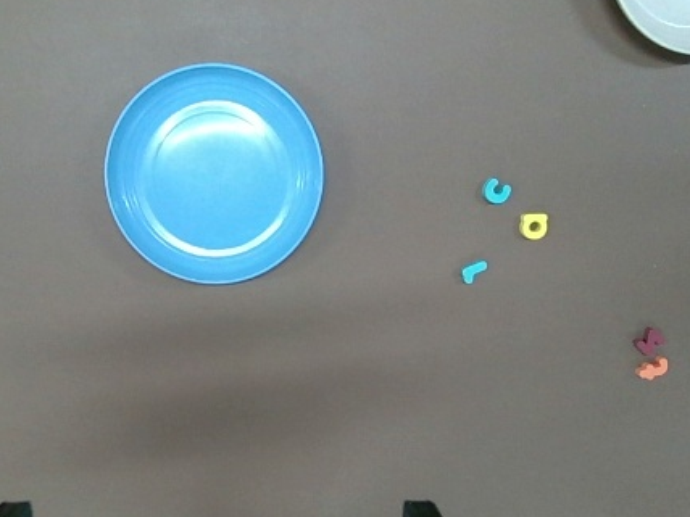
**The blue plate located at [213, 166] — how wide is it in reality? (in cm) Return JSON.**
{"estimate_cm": 19.8}

